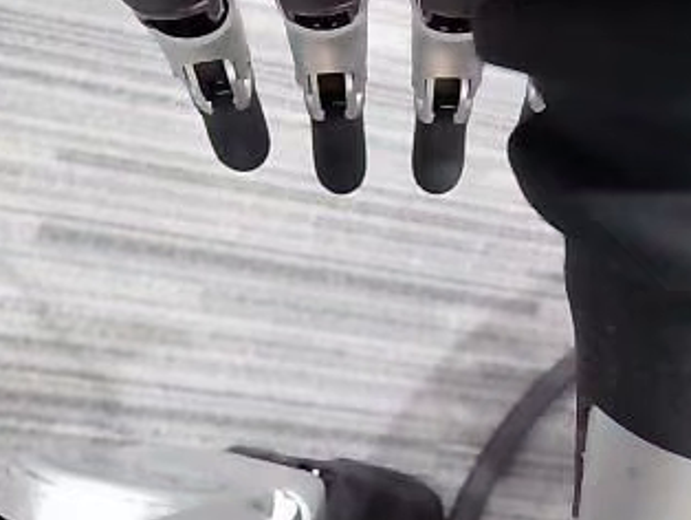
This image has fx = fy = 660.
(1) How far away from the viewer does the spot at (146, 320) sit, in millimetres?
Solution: 594
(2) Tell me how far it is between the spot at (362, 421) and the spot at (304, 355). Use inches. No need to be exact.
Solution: 3
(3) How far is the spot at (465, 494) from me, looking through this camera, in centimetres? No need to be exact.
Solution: 56
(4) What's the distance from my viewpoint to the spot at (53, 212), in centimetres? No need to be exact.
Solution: 62
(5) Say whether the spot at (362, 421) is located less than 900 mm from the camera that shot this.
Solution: yes
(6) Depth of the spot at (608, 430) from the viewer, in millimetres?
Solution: 76
